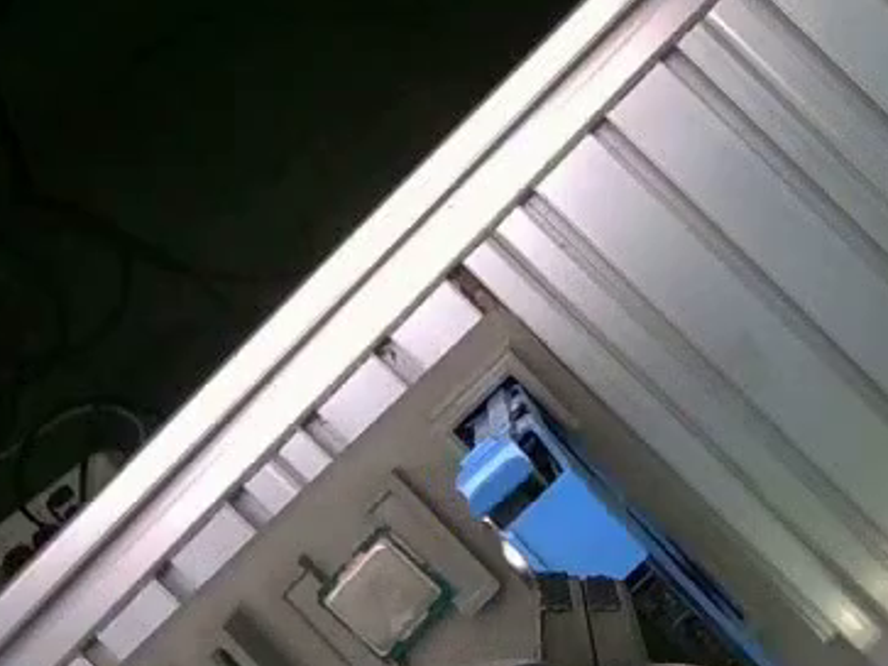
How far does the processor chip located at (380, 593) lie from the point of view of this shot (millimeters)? approximately 350 mm
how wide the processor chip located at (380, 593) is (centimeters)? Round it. approximately 4 cm
